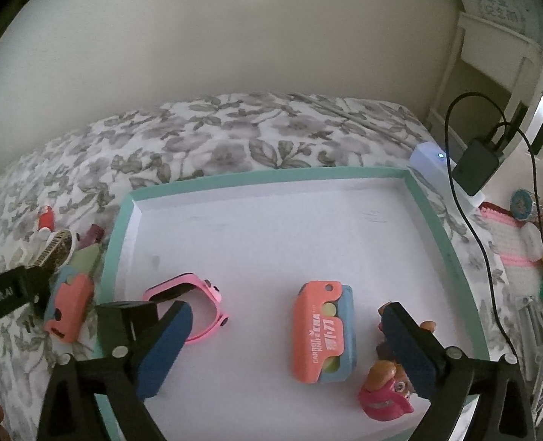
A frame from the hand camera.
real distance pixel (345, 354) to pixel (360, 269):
77 millimetres
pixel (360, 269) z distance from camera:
181 millimetres
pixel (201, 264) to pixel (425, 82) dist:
568 millimetres
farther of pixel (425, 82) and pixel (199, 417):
pixel (425, 82)
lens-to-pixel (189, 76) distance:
383 millimetres
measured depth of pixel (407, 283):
171 millimetres
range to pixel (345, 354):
124 millimetres
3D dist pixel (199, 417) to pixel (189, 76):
520 millimetres
